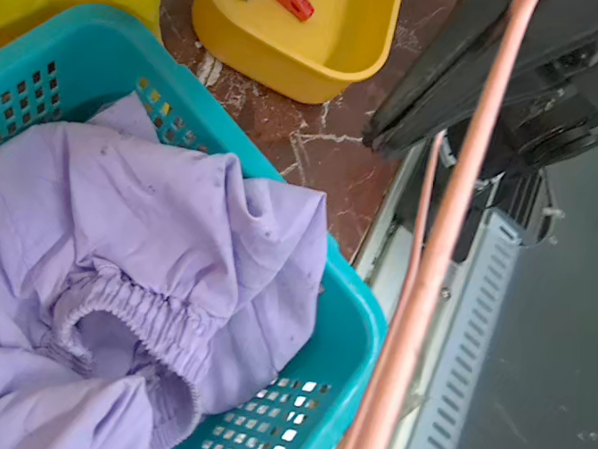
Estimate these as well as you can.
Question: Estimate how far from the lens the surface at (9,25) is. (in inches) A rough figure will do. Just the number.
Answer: 14

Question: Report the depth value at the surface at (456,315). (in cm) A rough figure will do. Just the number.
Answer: 51

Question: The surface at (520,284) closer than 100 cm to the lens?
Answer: Yes.

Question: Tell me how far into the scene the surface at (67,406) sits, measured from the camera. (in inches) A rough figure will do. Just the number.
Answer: 11

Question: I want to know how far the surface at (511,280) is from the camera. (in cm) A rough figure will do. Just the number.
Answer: 55

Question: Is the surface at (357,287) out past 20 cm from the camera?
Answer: Yes.

